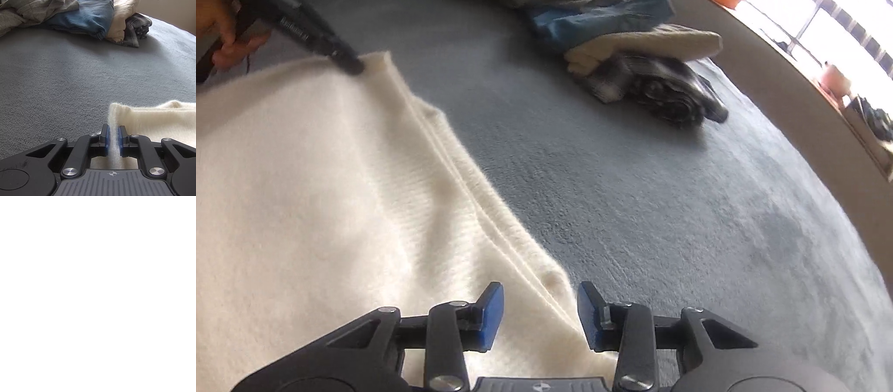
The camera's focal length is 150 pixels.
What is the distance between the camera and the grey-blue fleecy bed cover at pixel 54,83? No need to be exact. The camera is 218 millimetres from the grey-blue fleecy bed cover at pixel 54,83.
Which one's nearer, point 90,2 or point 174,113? Point 174,113, I think.
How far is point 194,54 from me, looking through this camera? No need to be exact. About 521 millimetres.
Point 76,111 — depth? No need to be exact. Point 76,111 sits about 192 millimetres away.
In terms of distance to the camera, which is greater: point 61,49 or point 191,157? Probably point 61,49.
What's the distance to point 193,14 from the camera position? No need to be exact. It's roughly 1308 millimetres from the lens.
